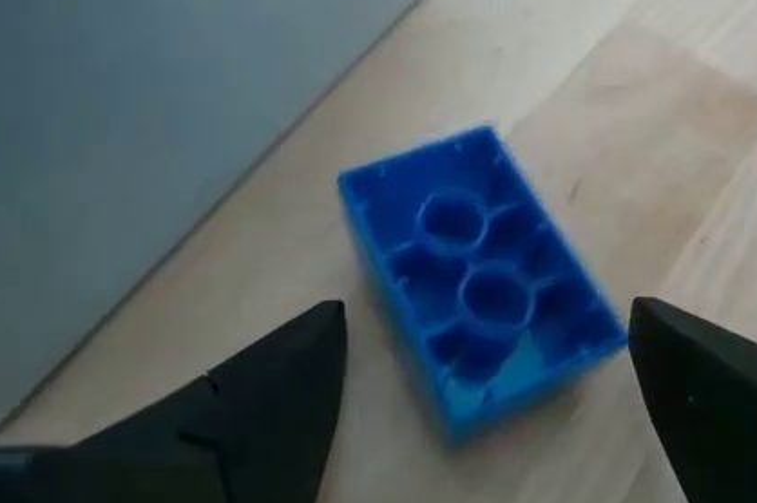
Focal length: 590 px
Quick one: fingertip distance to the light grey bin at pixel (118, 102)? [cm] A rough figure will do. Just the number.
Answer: 7
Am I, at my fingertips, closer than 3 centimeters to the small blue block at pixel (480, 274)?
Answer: yes
